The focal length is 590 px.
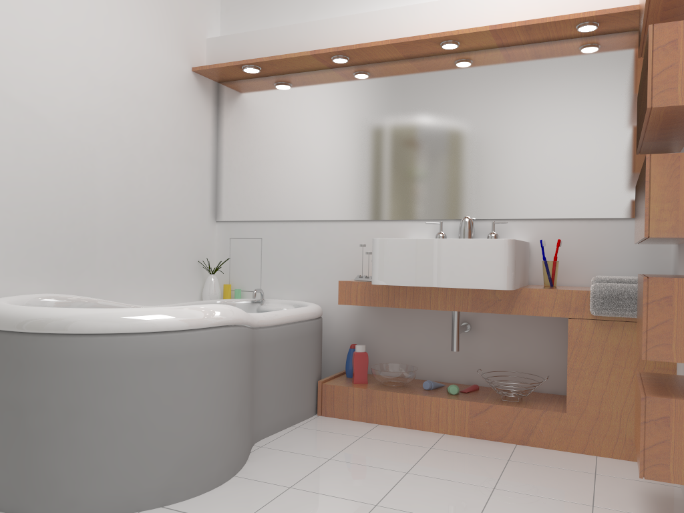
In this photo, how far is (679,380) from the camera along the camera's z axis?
1.98 m

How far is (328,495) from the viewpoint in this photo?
2071 mm

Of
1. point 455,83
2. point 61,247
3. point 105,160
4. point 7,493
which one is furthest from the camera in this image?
point 455,83

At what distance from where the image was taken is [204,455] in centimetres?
207

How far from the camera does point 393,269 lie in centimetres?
273

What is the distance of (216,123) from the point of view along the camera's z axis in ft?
12.4

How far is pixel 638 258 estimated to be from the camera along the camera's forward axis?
280 centimetres

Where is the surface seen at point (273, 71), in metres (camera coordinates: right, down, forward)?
(-0.41, -1.10, 3.52)

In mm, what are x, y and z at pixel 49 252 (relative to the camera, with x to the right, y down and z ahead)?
(-1320, -20, 2676)

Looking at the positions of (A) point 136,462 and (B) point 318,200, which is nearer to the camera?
(A) point 136,462

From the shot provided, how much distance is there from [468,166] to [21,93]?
2.14 meters

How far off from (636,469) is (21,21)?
125 inches

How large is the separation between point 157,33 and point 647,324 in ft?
9.34

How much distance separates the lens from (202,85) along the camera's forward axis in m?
3.64

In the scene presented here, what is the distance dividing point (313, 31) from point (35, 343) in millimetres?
2304

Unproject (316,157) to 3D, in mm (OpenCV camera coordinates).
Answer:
(-148, -581, 3494)

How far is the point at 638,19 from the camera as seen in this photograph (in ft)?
8.75

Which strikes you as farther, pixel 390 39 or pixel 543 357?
pixel 390 39

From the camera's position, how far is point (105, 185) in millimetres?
2961

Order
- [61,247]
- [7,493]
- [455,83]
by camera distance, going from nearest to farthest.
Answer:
[7,493] < [61,247] < [455,83]

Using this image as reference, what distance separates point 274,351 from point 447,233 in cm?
113

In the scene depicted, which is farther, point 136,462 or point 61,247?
point 61,247

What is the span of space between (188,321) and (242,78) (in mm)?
2139
